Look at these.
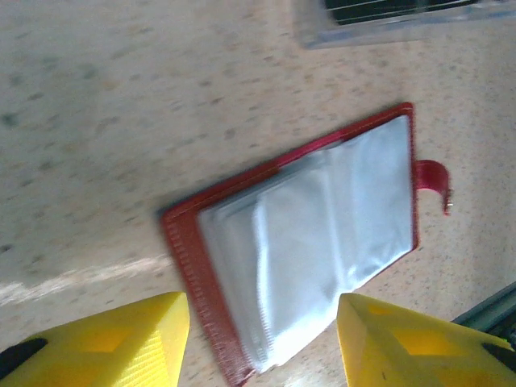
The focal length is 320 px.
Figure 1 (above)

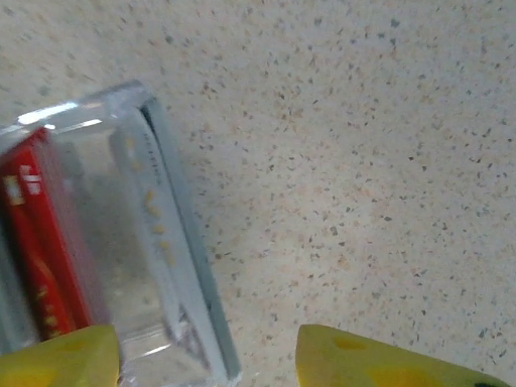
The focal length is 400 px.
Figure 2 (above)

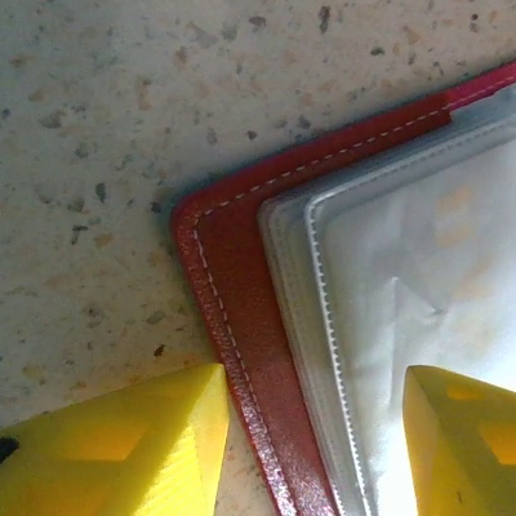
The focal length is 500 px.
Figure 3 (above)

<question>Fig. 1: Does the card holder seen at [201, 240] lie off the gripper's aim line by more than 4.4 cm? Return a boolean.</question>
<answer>False</answer>
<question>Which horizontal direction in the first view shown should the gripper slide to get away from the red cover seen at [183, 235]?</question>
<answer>Right.</answer>
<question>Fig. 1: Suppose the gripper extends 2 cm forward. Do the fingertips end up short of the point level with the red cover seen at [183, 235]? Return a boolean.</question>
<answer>True</answer>
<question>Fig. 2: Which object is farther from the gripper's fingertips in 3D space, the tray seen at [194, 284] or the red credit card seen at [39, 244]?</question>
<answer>The red credit card.</answer>
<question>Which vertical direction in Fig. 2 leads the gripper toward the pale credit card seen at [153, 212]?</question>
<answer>Up.</answer>
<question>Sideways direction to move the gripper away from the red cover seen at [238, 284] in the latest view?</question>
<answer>Right.</answer>
